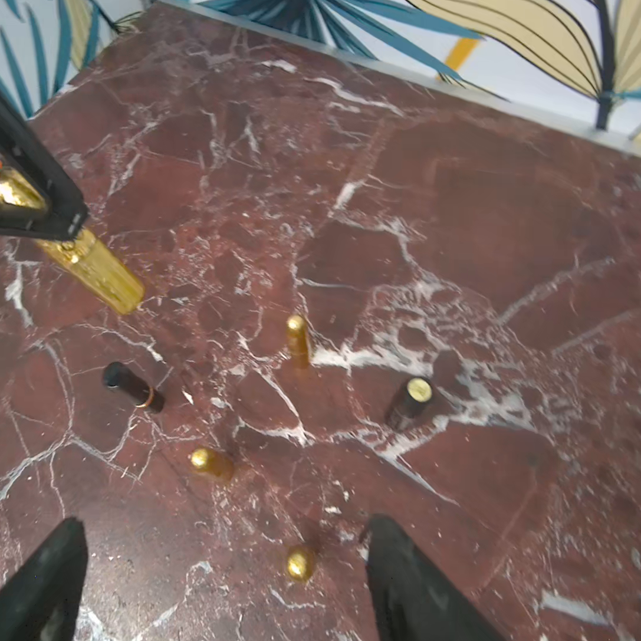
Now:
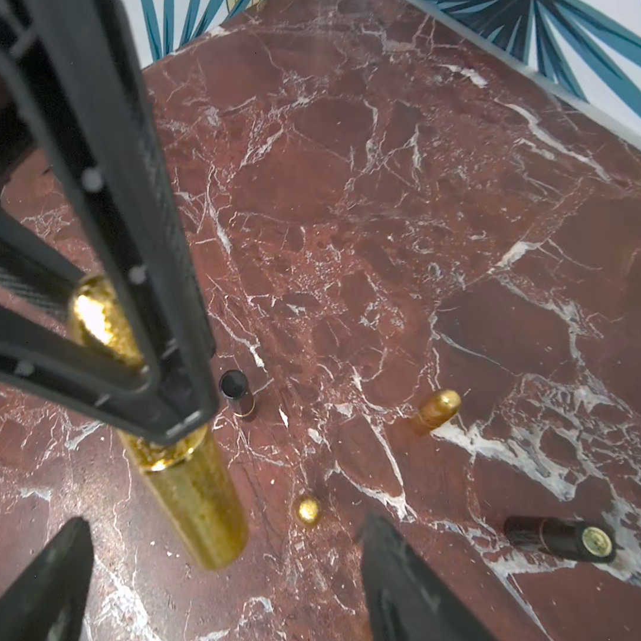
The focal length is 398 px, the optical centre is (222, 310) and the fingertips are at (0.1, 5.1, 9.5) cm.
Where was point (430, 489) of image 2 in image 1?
[321, 410]
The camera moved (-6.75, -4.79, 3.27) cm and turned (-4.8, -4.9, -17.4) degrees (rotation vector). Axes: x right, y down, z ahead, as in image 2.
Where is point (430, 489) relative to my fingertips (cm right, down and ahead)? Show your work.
Match in image 1: (321, 410)
Lens distortion: small
Corrected for the turn = (321, 410) rotated by (4.8, 4.9, 17.4) degrees = (325, 407)
Parallax in x = 325 - 430 = -105 px
Pixels from centre = 325 - 222 = 103 px
Depth = (focal length · move right - pixels from centre · move ahead) / parallax = (398 · (-6.75) - 103 · 3.27) / (-105) = (-2686.5 - 336.81) / (-105) = -3023.31 / (-105) = 28.8 cm
Right of the camera ≈ 15.1 cm
Down from the camera ≈ 12.1 cm
From the fingertips = (right, down, depth) - fingertips = (15.1, 12.1, 28.8) - (0.1, 5.1, 9.5) = (15.0, 7.0, 19.3) cm
Between the fingers? no
